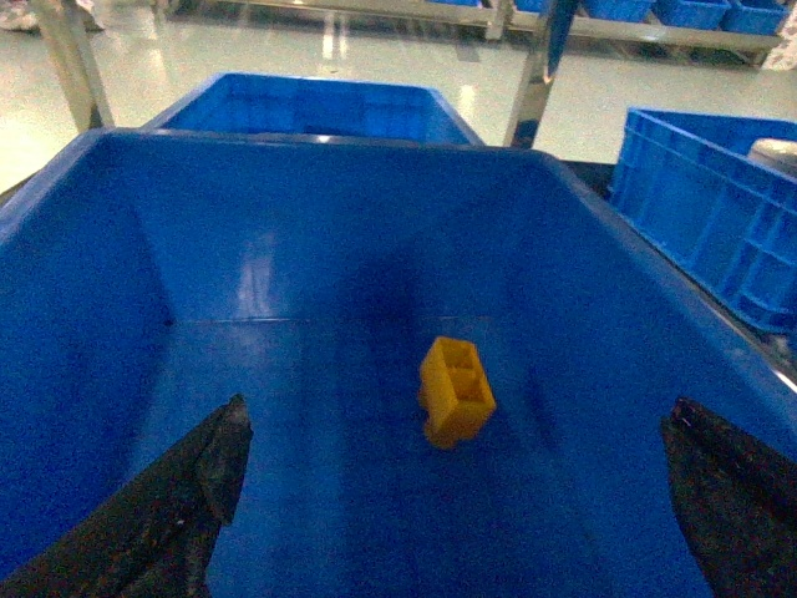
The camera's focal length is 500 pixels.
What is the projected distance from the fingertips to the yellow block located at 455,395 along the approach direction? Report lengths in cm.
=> 18.6
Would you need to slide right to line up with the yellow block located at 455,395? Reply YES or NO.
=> YES
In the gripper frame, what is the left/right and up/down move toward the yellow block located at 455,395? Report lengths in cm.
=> right 2.3 / down 15.1
